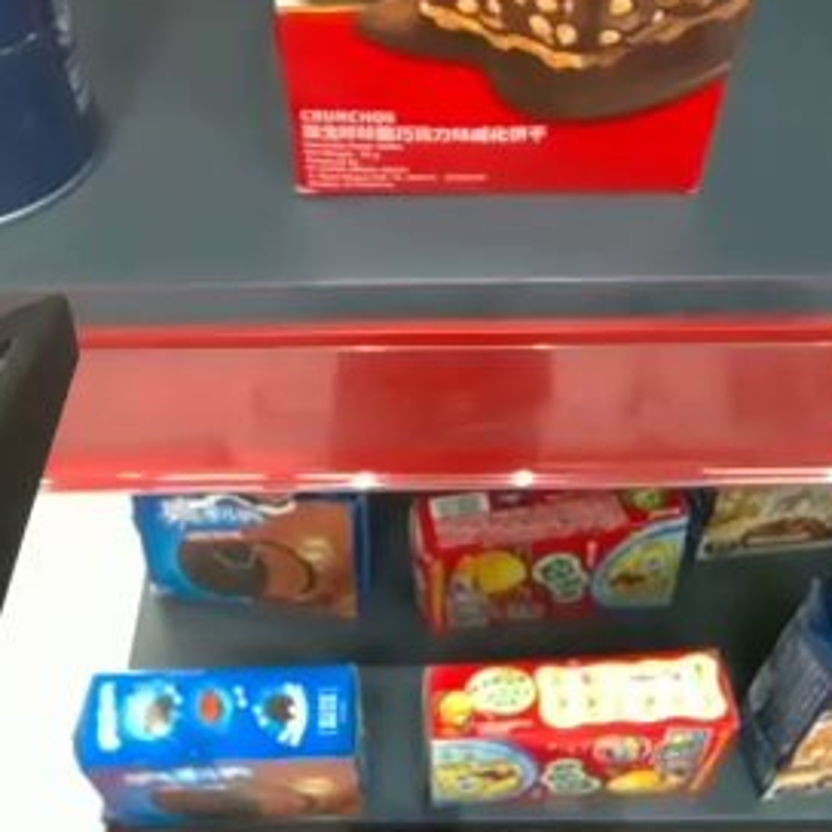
Q: If I flick the red wafer box near (573, 726) sideways toward whichever left-or-right border of the image is farthest, does it go left or right?
A: left
Q: Suppose the red wafer box near (573, 726) moved straight down the image without any sideways drift. Would it end up in the left half of the frame?
A: no
